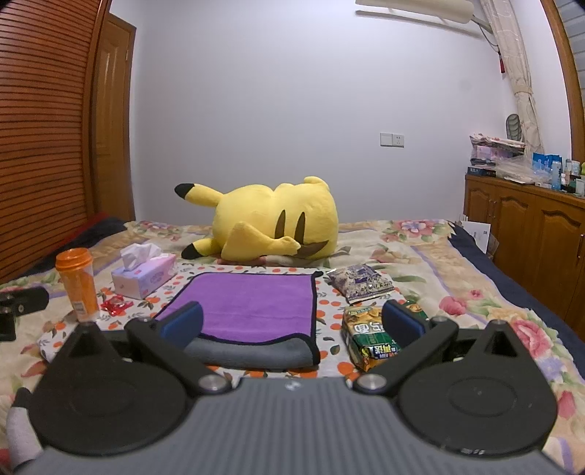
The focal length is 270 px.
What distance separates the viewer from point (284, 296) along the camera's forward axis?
544mm

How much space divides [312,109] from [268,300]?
4.958ft

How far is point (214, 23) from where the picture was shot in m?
1.50

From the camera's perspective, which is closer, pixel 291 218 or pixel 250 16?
pixel 291 218

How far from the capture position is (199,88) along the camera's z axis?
1658 millimetres

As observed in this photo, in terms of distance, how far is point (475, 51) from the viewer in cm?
136.9

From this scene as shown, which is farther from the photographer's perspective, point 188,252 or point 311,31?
point 311,31

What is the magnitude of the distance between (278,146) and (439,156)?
1137 mm

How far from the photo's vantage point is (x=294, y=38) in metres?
1.52

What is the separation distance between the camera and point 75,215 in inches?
32.15

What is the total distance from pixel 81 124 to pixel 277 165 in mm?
1260

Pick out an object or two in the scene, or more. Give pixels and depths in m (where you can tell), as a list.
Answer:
- wooden cabinet (530,227)
- green snack bag (373,338): 0.345 m
- purple packet (360,283): 0.546 m

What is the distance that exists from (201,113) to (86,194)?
1.12 m

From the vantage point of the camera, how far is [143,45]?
5.115 feet

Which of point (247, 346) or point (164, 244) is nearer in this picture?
point (247, 346)

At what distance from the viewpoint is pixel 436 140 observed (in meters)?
1.63

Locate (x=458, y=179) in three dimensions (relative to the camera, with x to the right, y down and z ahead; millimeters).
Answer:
(1207, -430, 1677)

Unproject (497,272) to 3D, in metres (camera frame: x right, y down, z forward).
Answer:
(0.615, 0.101, 0.641)
